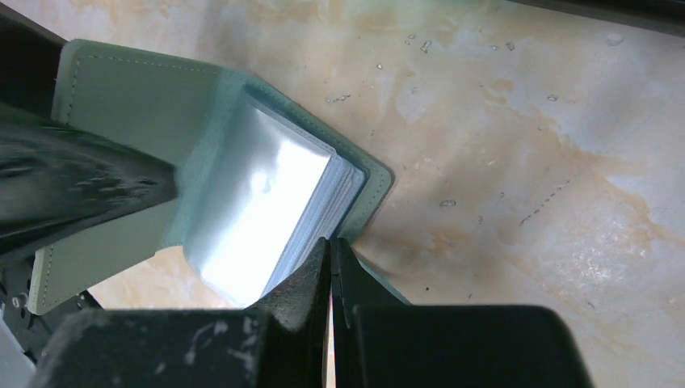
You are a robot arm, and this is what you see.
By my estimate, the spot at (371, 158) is 145 millimeters from the camera.
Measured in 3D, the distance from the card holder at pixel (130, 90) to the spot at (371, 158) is 94 millimeters.
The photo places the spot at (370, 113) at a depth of 142 millimeters.
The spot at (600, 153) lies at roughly 110 millimeters from the camera.
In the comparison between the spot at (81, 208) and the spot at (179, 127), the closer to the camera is the spot at (81, 208).
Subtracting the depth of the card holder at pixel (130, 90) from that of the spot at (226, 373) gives -95 millimeters.
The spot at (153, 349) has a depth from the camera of 31 millimeters.
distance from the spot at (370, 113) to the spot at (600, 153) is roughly 80 millimeters
